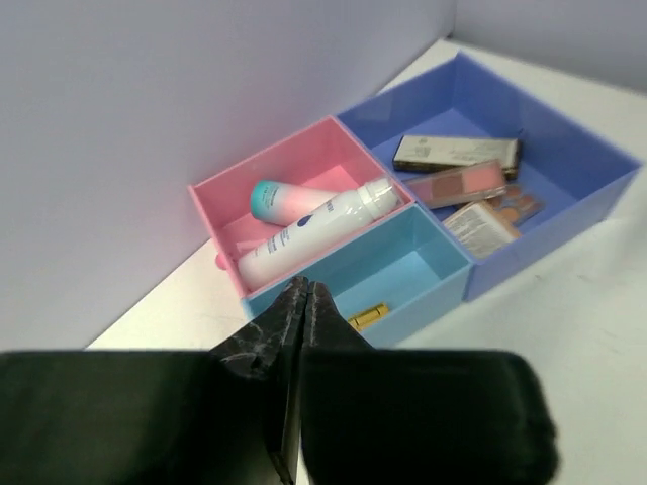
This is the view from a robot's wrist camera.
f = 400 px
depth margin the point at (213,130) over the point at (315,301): 0.265 m.
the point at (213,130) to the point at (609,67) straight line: 0.491 m.
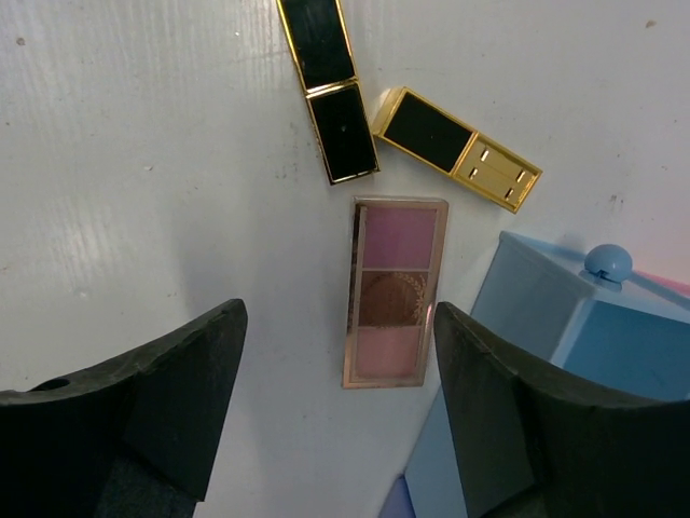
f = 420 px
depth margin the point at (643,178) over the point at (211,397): 0.100 m.
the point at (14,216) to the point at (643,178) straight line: 0.304 m.
